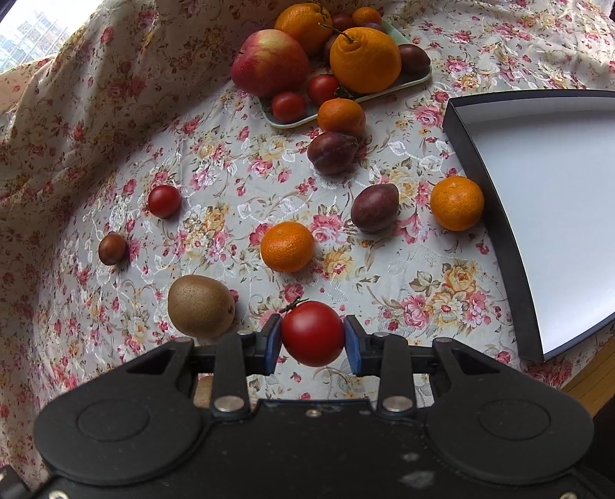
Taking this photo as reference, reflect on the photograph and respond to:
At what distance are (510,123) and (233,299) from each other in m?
0.30

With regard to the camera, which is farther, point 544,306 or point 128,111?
point 128,111

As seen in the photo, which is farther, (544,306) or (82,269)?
(82,269)

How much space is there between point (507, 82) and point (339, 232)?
0.827ft

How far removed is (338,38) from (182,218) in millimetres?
221

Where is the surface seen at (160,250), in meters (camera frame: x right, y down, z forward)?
(-0.155, 0.000, 0.258)

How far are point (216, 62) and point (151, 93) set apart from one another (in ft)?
0.29

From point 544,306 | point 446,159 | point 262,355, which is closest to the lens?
point 262,355

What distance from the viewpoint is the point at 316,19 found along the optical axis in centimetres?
22.1

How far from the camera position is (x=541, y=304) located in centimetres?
17.3

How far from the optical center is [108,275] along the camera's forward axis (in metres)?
0.27

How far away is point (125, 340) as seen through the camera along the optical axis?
24.6cm

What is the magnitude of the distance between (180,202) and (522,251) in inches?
12.29

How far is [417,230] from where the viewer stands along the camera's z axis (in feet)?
0.69

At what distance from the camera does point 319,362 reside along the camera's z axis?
0.406ft

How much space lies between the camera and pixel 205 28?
0.751 feet

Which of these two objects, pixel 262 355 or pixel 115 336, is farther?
pixel 115 336

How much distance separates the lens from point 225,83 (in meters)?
0.29

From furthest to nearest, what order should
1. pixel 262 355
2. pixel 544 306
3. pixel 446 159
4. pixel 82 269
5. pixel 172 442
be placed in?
pixel 82 269 → pixel 446 159 → pixel 544 306 → pixel 262 355 → pixel 172 442

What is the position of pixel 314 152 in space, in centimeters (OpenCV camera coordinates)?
(-0.1, -7.7, 21.7)

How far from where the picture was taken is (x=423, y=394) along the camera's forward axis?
176 millimetres

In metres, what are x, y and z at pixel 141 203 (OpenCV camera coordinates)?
(-0.198, -0.055, 0.280)

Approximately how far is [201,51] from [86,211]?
0.27 m
